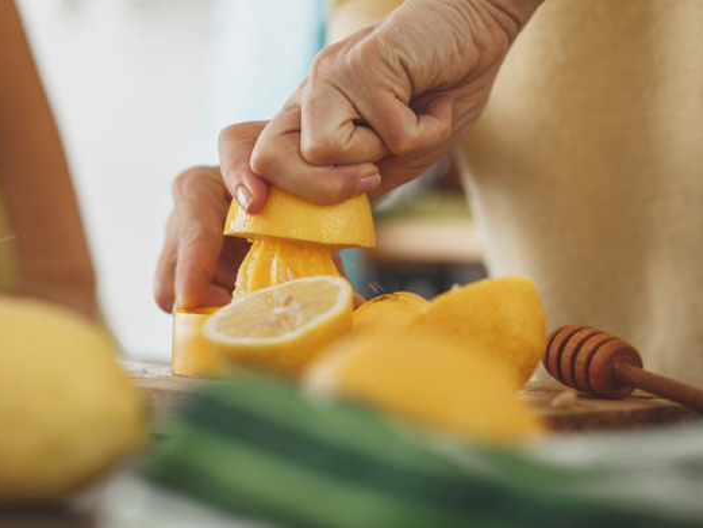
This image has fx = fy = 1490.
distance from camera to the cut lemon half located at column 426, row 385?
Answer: The camera is 44.6 cm from the cut lemon half located at column 426, row 385.
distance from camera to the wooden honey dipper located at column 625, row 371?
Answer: The camera is 65.6 cm from the wooden honey dipper located at column 625, row 371.
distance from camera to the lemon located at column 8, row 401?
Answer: The camera is 45.4 cm from the lemon located at column 8, row 401.
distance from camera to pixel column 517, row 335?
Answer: The camera is 60.6 cm from pixel column 517, row 335.
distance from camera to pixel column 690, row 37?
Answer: The camera is 86.9 cm from pixel column 690, row 37.
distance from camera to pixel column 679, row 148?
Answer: The camera is 88.2 cm from pixel column 679, row 148.
